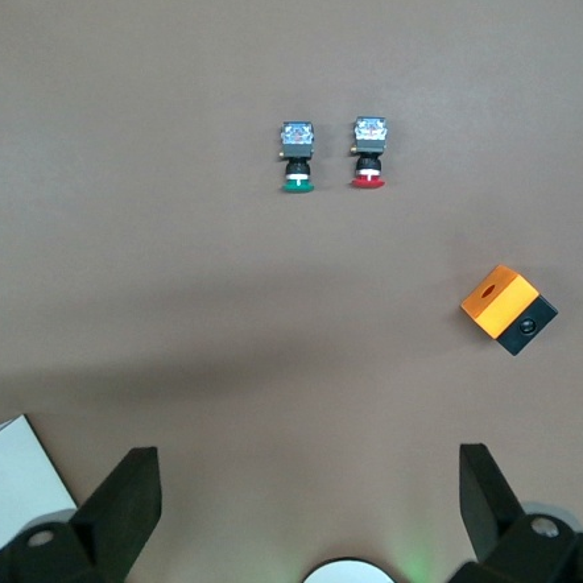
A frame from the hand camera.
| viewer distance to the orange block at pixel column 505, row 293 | 566 millimeters |
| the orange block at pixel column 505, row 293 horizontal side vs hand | right |
